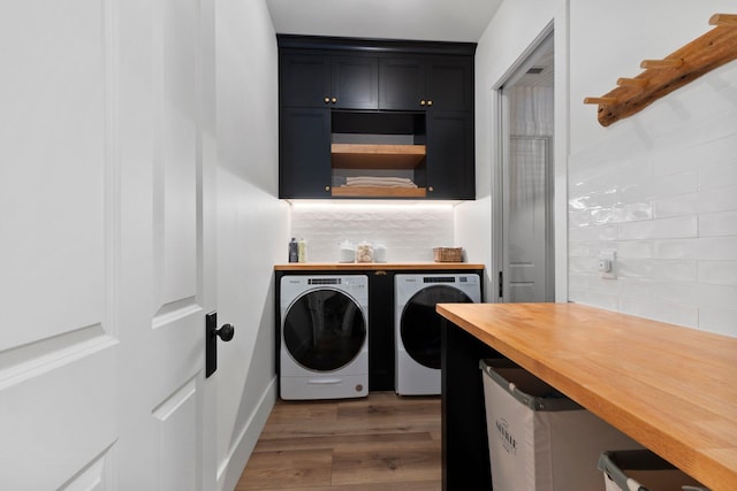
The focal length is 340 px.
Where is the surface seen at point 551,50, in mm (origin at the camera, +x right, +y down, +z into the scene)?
(1077, -1155, 1985)

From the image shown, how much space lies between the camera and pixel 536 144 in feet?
9.18

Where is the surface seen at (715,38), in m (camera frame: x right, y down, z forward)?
(0.96, -0.58, 0.93)

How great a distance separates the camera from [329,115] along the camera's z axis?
2.82 meters

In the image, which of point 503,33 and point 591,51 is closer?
point 591,51

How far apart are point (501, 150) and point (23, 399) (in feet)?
8.91

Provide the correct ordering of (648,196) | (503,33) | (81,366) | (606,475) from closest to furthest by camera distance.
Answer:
1. (81,366)
2. (606,475)
3. (648,196)
4. (503,33)

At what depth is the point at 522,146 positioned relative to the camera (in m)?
2.79

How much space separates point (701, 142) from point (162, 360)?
1.54 metres

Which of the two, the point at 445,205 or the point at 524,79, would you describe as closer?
the point at 524,79

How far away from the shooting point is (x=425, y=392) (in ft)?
8.32

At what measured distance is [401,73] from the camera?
2.86 metres

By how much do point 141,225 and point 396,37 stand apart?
111 inches

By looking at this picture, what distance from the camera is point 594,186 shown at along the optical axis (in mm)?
1452

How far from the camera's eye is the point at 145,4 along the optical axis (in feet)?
2.01

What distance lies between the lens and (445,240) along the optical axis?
3.29 meters

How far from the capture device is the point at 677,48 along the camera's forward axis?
43.6 inches

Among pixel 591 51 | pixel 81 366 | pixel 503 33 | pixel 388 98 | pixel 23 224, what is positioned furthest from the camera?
pixel 388 98

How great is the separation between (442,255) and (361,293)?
0.90 m

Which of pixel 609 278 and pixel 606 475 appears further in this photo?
pixel 609 278

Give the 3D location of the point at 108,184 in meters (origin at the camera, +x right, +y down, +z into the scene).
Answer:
(-0.40, -0.10, 0.52)

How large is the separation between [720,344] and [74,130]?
56.4 inches

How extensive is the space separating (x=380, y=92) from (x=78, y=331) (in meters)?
2.82
